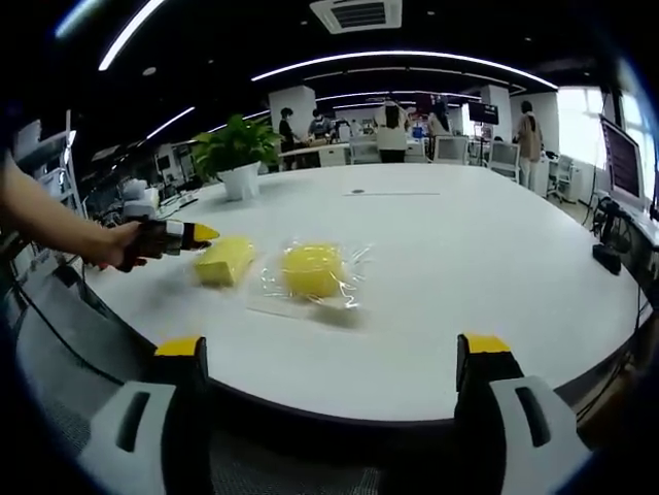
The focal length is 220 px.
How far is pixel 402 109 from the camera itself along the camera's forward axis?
2229 mm

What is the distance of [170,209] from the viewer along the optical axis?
938mm

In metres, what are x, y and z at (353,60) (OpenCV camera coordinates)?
(0.480, -3.911, 3.402)

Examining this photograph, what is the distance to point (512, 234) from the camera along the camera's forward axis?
32.0 cm

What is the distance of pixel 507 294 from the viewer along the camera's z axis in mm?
204

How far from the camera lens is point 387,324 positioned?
0.696 ft

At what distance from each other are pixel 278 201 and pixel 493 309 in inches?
24.86

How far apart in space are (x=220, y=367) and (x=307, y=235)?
29.3cm

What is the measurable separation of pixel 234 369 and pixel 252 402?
0.042m

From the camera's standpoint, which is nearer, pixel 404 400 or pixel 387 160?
pixel 404 400

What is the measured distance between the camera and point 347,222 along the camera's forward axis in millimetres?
454

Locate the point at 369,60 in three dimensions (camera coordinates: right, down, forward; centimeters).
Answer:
(81.6, -393.7, 338.7)

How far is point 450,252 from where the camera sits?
0.309 meters

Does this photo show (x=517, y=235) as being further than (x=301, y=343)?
Yes

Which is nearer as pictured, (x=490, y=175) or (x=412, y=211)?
(x=412, y=211)

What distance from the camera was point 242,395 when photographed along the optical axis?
153 millimetres

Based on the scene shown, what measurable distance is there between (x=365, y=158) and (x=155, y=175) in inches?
203.60

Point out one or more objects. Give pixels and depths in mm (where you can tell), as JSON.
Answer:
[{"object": "rounder block", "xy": [312, 269], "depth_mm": 252}, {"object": "rectangular block", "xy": [224, 260], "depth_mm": 292}, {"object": "plant", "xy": [239, 160], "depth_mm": 700}, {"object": "thin cable", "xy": [396, 195]}, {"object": "white table", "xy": [484, 258], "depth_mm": 277}]
